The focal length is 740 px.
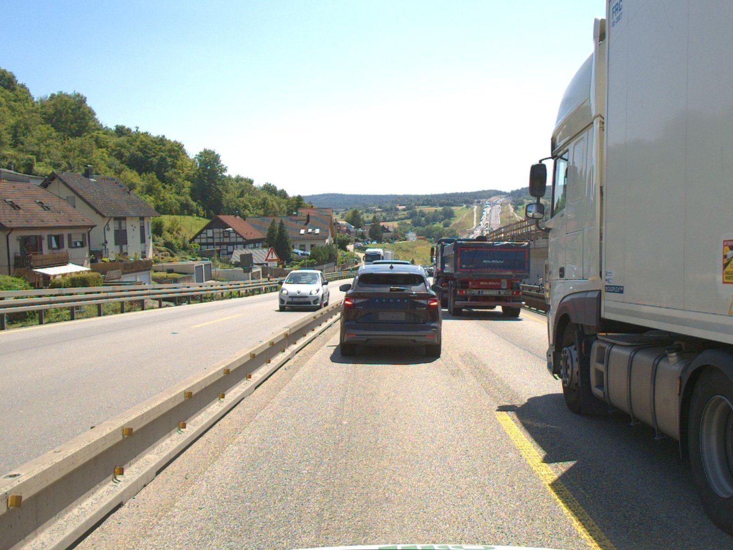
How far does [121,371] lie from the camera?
11170mm

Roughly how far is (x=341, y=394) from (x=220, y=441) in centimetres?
262

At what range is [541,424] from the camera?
24.5ft

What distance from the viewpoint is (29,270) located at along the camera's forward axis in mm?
60090

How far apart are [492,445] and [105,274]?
228ft

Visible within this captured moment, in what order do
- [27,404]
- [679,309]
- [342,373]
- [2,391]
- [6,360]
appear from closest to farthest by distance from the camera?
[679,309], [27,404], [2,391], [342,373], [6,360]

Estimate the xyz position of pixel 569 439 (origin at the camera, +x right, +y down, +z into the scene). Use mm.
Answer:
(1862, 1439, 6711)

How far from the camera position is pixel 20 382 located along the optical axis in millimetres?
10204

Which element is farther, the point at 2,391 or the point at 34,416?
the point at 2,391

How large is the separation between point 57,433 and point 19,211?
62.5 m

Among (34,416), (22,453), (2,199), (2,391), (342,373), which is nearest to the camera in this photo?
(22,453)

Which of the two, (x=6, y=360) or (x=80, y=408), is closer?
(x=80, y=408)

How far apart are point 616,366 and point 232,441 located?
142 inches

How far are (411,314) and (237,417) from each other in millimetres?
5078

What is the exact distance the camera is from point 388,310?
12.3 metres

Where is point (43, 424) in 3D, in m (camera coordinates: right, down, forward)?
(-3.22, 1.43, 7.55)

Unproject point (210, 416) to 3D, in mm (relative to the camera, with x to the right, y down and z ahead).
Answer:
(-1515, 1306, 7252)

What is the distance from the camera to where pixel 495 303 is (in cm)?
2453

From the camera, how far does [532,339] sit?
659 inches

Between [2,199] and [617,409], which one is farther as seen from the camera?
[2,199]

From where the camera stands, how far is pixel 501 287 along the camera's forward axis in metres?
24.7

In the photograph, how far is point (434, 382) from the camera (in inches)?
401

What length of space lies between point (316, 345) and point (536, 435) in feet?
28.3
